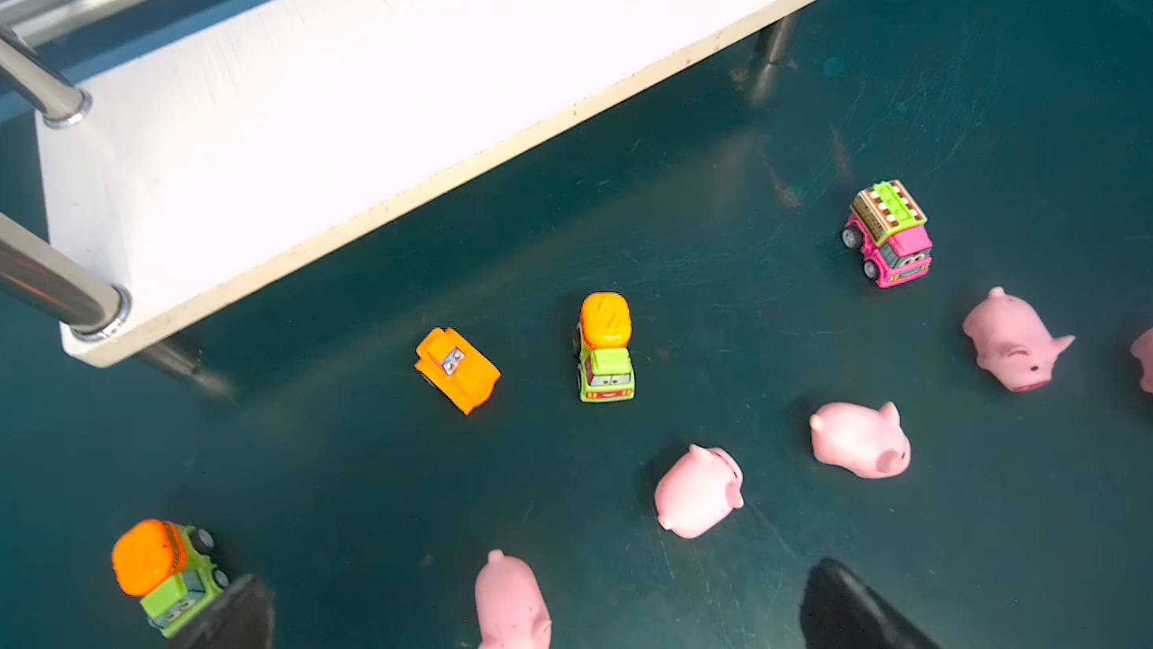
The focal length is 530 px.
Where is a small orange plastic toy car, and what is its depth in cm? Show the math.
Position in the image: (450, 361)
Edges: (423, 339), (489, 398)
Apparent size = sqrt((489 - 423)**2 + (398 - 339)**2) = 89 px
Real size ~ 4.7 cm
Depth = focal length * real size / apparent size = 530 * 4.7 / 89 = 28.0 cm
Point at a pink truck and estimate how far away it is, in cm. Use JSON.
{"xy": [883, 229], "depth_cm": 29.8}
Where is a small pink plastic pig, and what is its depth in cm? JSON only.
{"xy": [1019, 351], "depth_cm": 26.8}
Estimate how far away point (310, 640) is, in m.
0.258
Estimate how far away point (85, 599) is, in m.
0.273
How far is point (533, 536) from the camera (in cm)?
27.1
